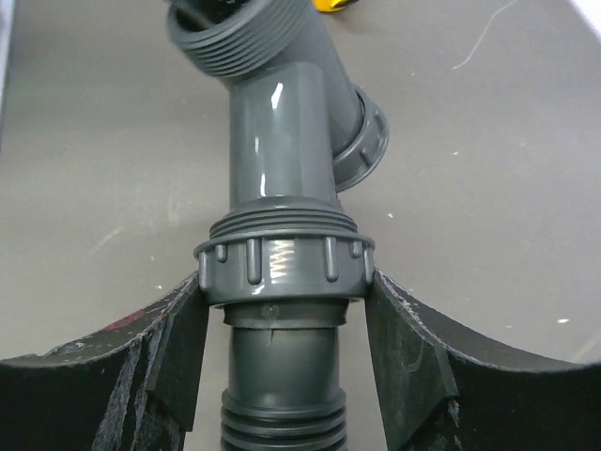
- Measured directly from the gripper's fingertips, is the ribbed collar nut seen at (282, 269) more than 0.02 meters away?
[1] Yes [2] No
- [1]
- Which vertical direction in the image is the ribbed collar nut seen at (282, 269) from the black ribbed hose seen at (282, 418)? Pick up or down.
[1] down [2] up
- [2]
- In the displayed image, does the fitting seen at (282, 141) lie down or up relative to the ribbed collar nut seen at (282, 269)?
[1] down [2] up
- [2]
